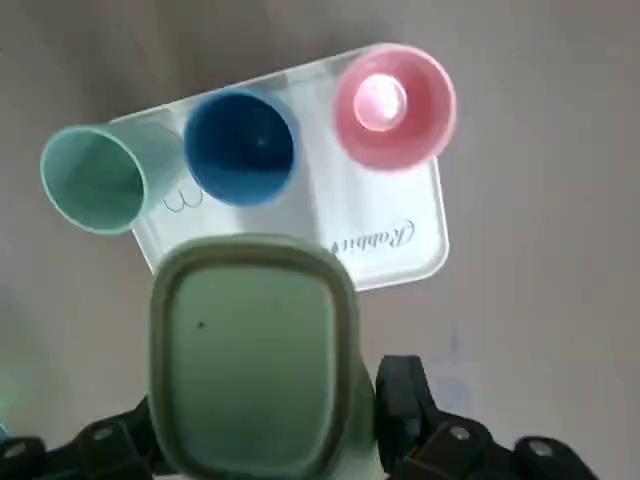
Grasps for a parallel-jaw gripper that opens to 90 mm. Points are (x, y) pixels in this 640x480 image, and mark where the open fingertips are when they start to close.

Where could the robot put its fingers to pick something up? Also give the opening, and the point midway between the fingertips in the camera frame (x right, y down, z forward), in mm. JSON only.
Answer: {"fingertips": [[236, 86], [296, 176]], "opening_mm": 90, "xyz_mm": [-48, -96, 333]}

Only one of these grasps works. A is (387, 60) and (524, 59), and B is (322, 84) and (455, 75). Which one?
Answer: B

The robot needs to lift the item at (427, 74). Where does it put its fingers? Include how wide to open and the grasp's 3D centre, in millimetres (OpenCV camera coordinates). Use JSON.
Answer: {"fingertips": [[348, 161], [434, 53]], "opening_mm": 90, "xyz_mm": [46, -93, 267]}

